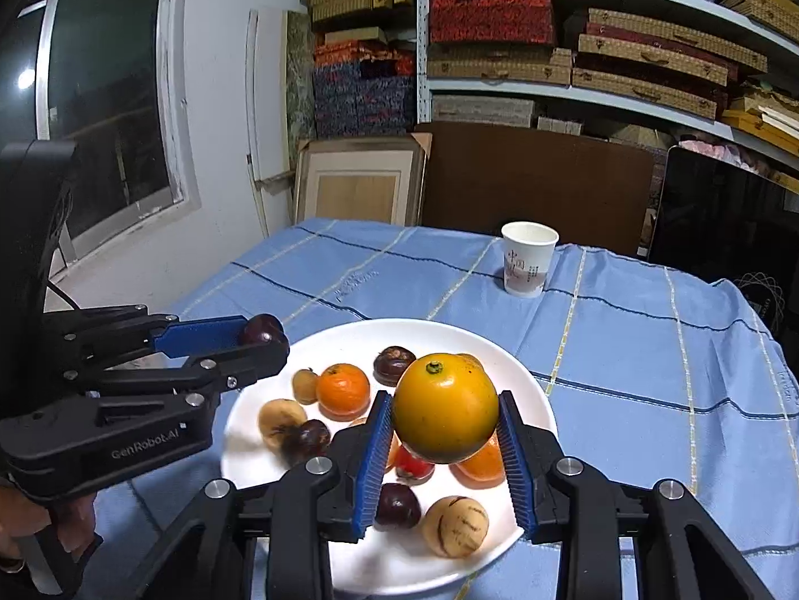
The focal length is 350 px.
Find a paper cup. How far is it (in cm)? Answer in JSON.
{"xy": [529, 244], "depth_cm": 40.0}
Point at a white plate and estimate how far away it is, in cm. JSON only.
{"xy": [388, 564], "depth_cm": 17.6}
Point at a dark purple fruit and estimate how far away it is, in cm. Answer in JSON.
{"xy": [398, 505], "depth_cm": 19.3}
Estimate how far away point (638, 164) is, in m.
0.98
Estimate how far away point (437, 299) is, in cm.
44.8
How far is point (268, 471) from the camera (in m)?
0.23
